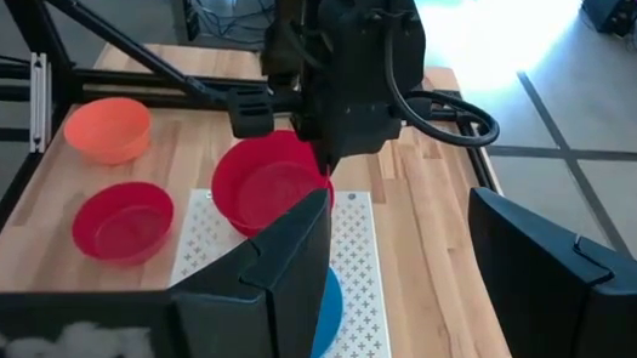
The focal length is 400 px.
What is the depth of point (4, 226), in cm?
52.4
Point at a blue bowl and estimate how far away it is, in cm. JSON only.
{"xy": [329, 322], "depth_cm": 36.1}
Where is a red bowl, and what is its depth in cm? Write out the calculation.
Location: (121, 225)
Edges: (112, 262), (132, 182)
Span in pixels = √((132 − 112)² + (262 − 182)²) = 82 px
True span ≈ 11.0 cm
Distance from the camera = focal length × true span / span in pixels = 400 × 11.0 / 82 = 53.7 cm
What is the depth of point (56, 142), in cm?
62.6
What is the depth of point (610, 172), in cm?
209.3
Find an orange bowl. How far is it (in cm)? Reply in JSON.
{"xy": [108, 125], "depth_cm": 64.6}
